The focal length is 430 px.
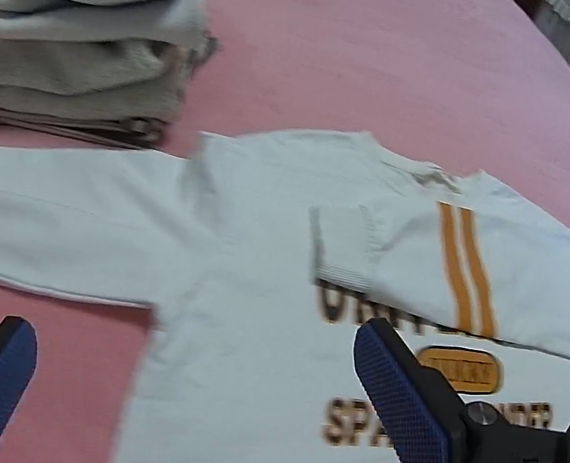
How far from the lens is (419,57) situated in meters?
0.660

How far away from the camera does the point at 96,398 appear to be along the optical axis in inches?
9.66

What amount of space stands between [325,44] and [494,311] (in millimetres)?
443

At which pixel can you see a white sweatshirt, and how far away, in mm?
[248,291], 315 mm

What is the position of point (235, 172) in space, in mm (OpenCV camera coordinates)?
(-44, -53, 379)

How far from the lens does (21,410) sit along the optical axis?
0.223 meters

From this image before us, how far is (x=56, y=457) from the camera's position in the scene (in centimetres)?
21.5

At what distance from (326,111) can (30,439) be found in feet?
1.449

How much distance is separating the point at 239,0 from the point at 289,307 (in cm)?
55.5

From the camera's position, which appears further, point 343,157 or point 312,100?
point 312,100

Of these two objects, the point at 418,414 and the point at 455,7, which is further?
the point at 455,7

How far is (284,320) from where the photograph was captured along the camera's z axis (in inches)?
12.26

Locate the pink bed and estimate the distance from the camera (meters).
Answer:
(332, 14), 0.691 meters

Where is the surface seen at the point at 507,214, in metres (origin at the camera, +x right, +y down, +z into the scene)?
(0.266, -0.015, 0.458)

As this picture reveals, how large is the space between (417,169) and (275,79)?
20.5 centimetres

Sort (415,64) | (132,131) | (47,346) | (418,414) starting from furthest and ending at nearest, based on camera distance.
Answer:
1. (415,64)
2. (132,131)
3. (47,346)
4. (418,414)

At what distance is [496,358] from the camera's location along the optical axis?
1.109 feet

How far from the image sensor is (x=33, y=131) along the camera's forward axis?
365 millimetres

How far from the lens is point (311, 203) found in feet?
1.257
